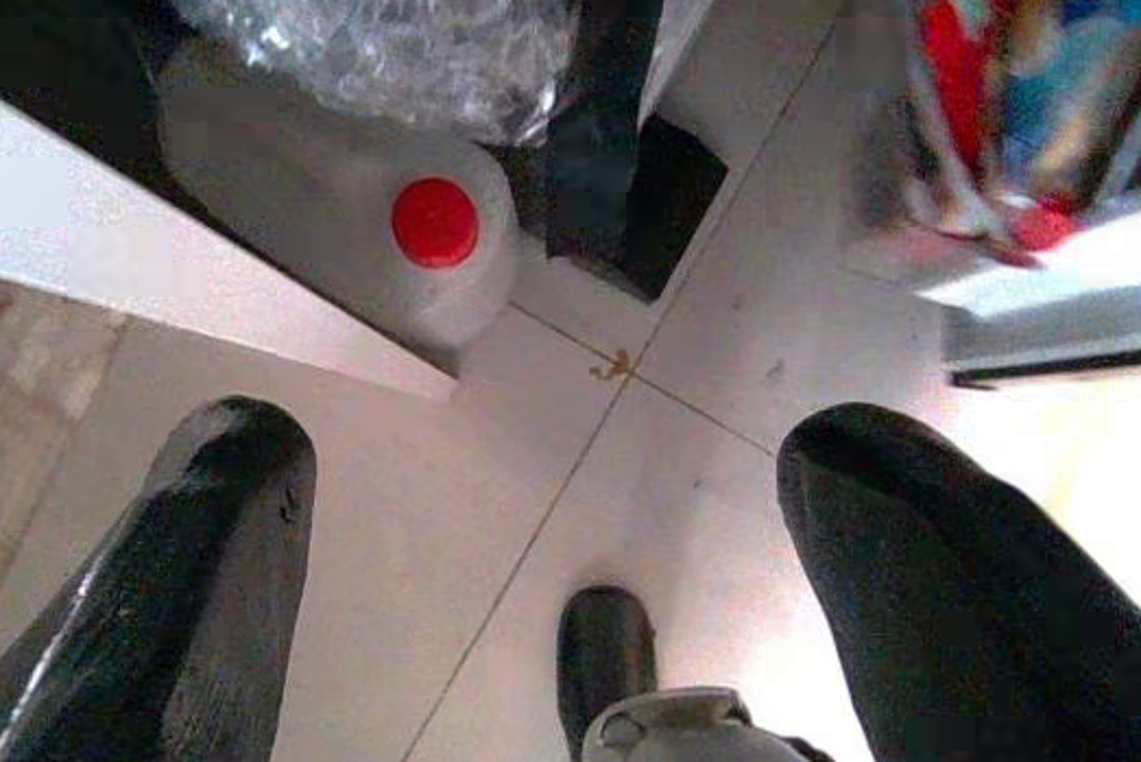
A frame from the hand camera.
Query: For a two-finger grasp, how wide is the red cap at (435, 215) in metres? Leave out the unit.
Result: 0.041
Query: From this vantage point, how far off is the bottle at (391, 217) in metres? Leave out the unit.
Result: 0.441
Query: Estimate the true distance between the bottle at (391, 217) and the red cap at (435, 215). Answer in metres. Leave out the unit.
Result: 0.022
